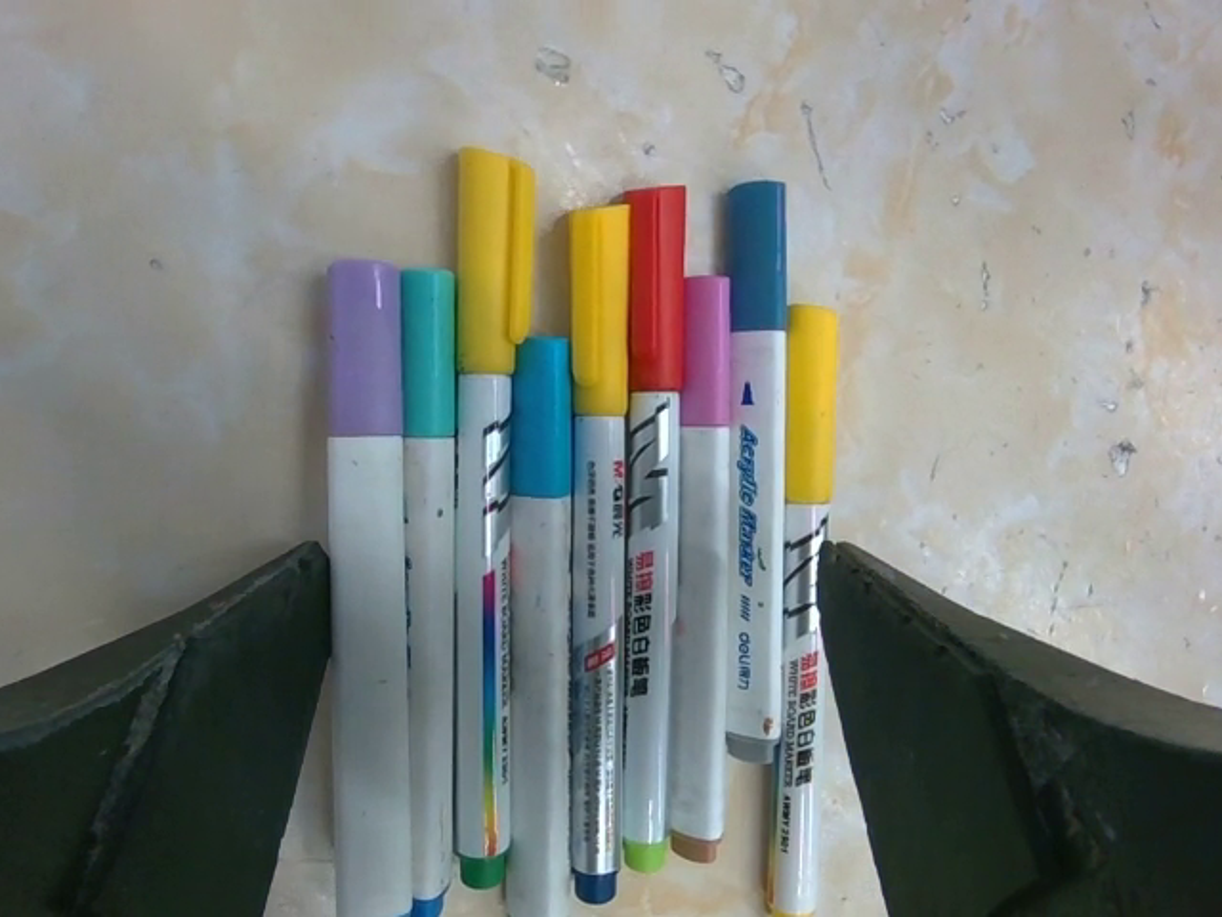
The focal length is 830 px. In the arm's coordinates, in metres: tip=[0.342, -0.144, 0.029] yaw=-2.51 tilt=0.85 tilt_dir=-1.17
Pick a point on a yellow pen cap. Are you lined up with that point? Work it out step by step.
Yellow pen cap: at (598, 228)
Spot straight below the gripper: (563, 557)
Gap right in the picture ≈ 0.007 m
Gap up in the picture ≈ 0.062 m
Picture right, in the arm's axes = (cos(yaw), sin(yaw)) = (cos(-2.51), sin(-2.51)) = (-0.807, -0.590)
Picture up, in the arm's axes = (-sin(yaw), cos(yaw)) = (0.590, -0.807)
Move = gap right × picture right + gap up × picture up = 0.007 × (-0.807, -0.590) + 0.062 × (0.590, -0.807) = (0.031, -0.054) m
Goal = tip + move = (0.342, -0.144) + (0.031, -0.054) = (0.373, -0.198) m
Distance to move = √(0.031² + (-0.054)²) = 0.062 m
Lined up (within 0.02 m)? 0.062 ≥ 0.02, so no
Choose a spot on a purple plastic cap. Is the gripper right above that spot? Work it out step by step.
Purple plastic cap: at (361, 281)
Spot straight below the gripper: (563, 557)
Gap right in the picture ≈ -0.036 m
Gap up in the picture ≈ 0.050 m
Picture right, in the arm's axes = (cos(yaw), sin(yaw)) = (cos(-2.51), sin(-2.51)) = (-0.807, -0.590)
Picture up, in the arm's axes = (-sin(yaw), cos(yaw)) = (0.590, -0.807)
Move = gap right × picture right + gap up × picture up = -0.036 × (-0.807, -0.590) + 0.050 × (0.590, -0.807) = (0.059, -0.019) m
Goal = tip + move = (0.342, -0.144) + (0.059, -0.019) = (0.401, -0.163) m
Distance to move = √(0.059² + (-0.019)²) = 0.062 m
Lined up (within 0.02 m)? 0.062 ≥ 0.02, so no
